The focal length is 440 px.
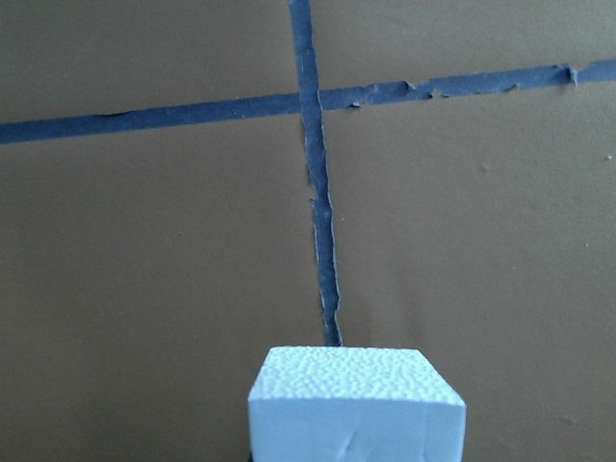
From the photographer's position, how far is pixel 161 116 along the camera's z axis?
0.709 feet

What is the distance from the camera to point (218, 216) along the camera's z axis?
215 mm

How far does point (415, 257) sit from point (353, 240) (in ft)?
0.100

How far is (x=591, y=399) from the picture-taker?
210 millimetres

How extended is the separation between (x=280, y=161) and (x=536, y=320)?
0.144 meters

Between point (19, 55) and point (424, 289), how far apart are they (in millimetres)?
228

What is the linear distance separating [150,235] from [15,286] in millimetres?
70

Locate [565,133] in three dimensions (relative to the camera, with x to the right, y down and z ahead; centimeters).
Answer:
(12.3, -4.6, 21.3)

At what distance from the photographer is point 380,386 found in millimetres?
92

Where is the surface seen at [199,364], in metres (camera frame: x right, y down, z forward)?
(-0.052, 0.065, 0.213)

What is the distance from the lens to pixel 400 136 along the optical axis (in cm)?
21.4

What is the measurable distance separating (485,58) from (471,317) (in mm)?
125

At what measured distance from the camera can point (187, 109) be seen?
0.216 metres

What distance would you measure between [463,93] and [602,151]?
0.072m

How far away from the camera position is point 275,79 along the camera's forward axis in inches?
8.49

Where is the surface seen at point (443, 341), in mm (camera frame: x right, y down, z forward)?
(64, 53, 212)

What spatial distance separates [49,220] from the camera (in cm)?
21.6

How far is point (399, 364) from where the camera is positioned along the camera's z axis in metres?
0.103
